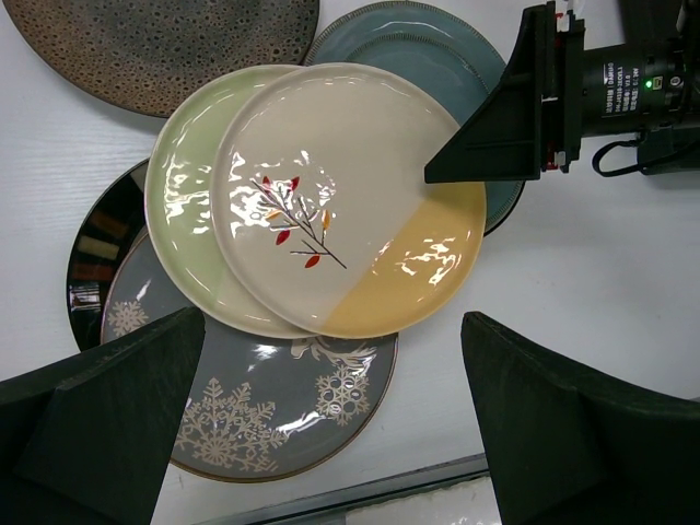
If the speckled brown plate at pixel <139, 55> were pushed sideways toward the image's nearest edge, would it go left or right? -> left
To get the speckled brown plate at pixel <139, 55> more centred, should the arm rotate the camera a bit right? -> no
